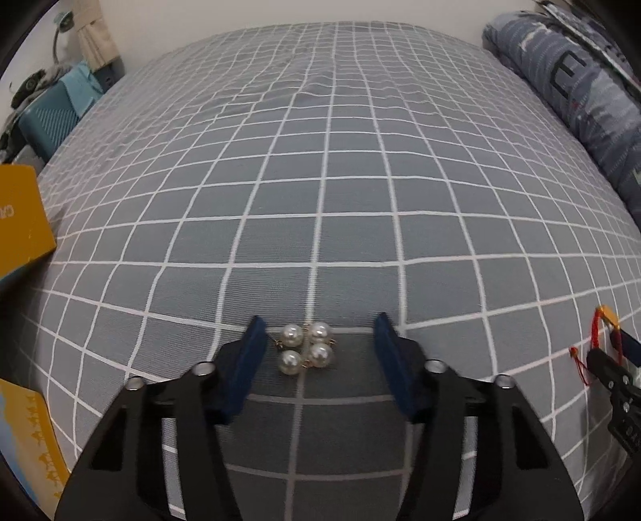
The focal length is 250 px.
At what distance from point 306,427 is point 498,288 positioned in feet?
0.43

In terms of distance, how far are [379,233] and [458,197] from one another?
0.08 meters

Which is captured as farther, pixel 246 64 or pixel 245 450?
pixel 246 64

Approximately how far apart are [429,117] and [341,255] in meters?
0.24

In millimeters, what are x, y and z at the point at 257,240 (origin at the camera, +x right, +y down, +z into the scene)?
(-37, -14, 147)

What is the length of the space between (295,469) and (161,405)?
0.06 metres

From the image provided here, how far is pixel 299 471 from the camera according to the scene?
7.8 centimetres

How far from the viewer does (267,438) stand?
8.7 cm

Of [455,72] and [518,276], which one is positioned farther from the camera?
[455,72]

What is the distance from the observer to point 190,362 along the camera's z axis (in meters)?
0.11

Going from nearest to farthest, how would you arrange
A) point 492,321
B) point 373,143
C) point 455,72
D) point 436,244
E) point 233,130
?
point 492,321, point 436,244, point 373,143, point 233,130, point 455,72

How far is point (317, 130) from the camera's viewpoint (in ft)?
0.71

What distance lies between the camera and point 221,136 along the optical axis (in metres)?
0.23

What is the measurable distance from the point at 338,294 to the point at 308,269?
2.2cm

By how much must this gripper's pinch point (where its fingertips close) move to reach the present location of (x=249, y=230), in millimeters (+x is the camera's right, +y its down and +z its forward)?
(-44, -56, 21)

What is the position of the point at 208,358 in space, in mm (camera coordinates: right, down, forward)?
(-55, 47, 107)

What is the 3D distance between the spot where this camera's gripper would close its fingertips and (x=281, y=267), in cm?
3.9

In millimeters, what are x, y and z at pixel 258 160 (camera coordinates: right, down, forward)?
(-52, -88, 194)

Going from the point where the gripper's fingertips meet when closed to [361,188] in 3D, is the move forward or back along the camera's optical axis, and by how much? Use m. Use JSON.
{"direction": "forward", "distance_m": 0.037}

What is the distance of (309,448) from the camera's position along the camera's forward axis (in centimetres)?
8.4

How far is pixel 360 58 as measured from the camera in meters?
0.38

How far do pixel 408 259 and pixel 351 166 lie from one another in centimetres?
9.1

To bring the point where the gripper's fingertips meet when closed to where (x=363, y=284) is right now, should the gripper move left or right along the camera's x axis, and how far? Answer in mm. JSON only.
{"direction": "right", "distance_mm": 23}

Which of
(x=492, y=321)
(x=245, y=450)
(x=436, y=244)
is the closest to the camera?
(x=245, y=450)

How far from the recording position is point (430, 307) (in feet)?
0.39

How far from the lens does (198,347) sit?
0.11 metres

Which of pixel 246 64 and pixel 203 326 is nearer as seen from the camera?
pixel 203 326
